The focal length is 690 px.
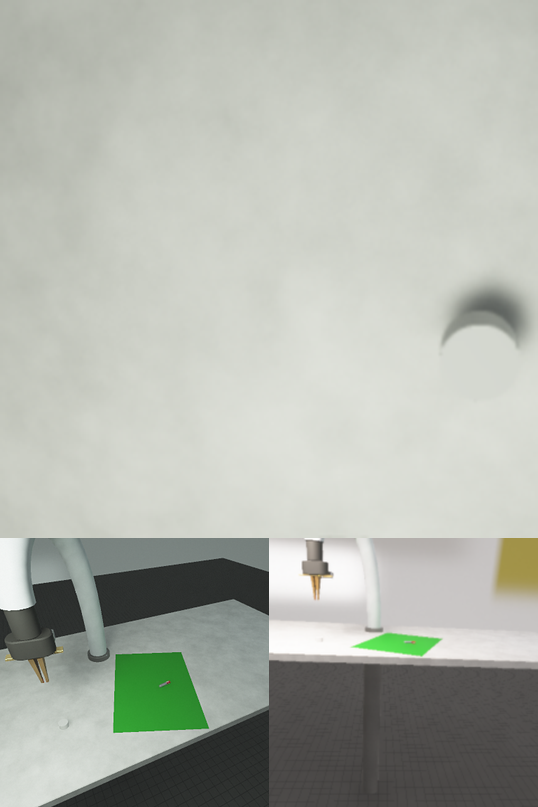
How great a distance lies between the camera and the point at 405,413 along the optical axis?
0.248m

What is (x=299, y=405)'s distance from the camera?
0.849ft

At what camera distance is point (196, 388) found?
26.9 cm

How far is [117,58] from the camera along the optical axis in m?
0.248

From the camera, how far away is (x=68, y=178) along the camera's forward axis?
264 millimetres
